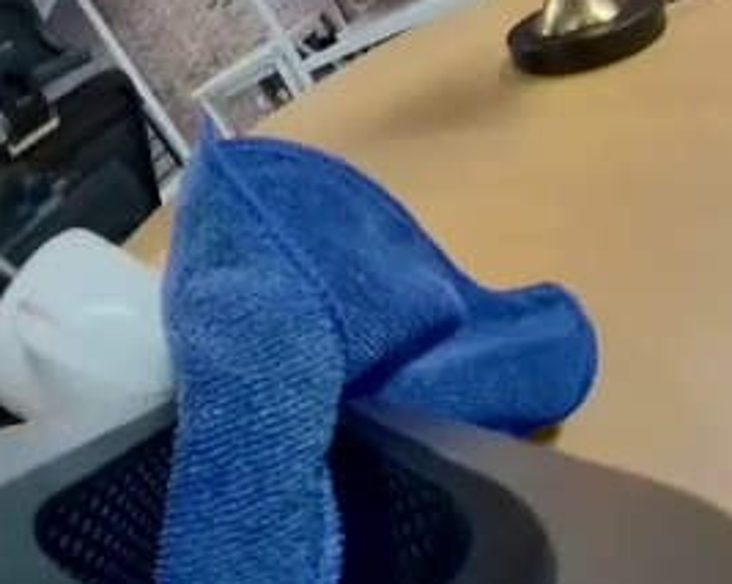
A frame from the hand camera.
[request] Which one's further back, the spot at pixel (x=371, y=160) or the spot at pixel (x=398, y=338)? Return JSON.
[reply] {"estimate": "spot at pixel (x=371, y=160)"}
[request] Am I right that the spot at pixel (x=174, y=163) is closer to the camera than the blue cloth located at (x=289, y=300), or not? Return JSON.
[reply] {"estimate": false}
